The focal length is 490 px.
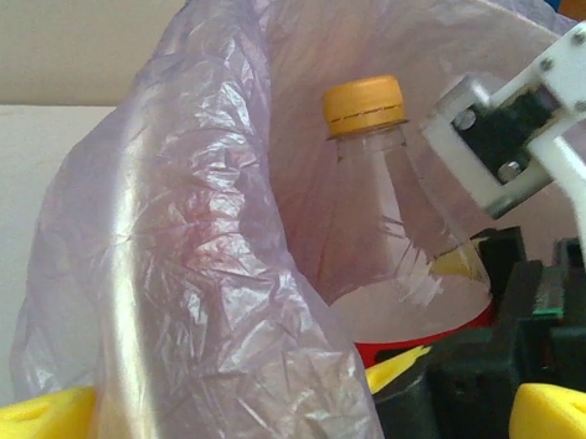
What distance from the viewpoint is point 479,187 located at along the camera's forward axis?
5.79 inches

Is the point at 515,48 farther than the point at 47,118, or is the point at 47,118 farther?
the point at 47,118

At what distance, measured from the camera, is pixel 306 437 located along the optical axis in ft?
0.269

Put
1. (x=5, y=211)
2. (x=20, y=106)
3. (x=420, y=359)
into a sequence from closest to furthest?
1. (x=420, y=359)
2. (x=5, y=211)
3. (x=20, y=106)

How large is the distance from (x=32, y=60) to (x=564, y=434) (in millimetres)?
489

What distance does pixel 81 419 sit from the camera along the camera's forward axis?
0.281 feet

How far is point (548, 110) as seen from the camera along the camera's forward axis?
0.436 feet

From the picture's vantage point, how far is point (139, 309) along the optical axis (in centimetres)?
8.4

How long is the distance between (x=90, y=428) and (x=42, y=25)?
423 millimetres

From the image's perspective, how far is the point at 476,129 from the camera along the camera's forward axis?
0.471 ft

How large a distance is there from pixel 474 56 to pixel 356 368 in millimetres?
175

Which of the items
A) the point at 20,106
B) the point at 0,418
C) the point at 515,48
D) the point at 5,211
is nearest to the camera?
the point at 0,418

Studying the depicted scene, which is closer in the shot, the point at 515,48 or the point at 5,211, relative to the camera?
the point at 515,48

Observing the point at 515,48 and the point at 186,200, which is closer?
the point at 186,200

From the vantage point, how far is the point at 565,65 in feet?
0.420

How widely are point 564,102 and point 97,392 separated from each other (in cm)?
13.2

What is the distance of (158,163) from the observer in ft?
0.323

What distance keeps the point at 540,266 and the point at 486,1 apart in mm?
114

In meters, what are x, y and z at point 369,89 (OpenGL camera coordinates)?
(0.029, 0.049, -0.184)

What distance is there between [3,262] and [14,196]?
61mm

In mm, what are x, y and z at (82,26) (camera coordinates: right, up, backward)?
(-184, 169, -430)

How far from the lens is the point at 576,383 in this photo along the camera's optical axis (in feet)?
0.380

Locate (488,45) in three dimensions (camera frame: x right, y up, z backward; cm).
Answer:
(8.6, 7.6, -21.2)
